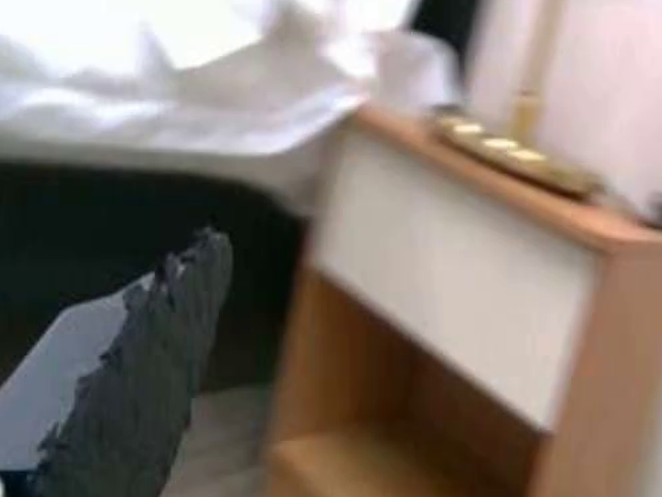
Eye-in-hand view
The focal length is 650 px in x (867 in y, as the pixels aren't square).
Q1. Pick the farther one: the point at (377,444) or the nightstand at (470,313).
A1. the point at (377,444)

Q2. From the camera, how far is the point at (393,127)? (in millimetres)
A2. 746 mm

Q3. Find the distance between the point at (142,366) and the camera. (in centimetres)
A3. 9.7 cm

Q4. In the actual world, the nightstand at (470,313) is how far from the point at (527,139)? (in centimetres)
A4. 20.6 cm

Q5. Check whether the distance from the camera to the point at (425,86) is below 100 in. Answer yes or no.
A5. yes

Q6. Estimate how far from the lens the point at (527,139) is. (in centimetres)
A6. 78.0 cm

